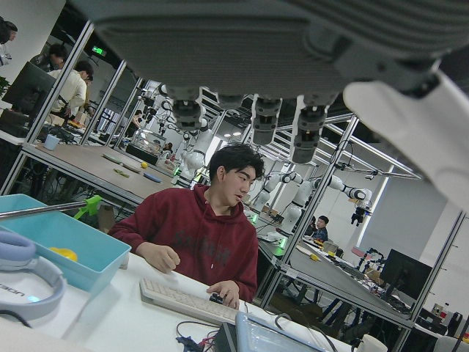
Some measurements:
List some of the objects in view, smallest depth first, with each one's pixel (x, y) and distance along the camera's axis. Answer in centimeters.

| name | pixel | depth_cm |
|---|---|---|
| purple headphones | [17, 251] | 58.3 |
| yellow object | [66, 252] | 75.8 |
| light blue plastic bin | [100, 254] | 85.8 |
| white keyboard | [185, 303] | 91.0 |
| white paper cup | [51, 141] | 217.3 |

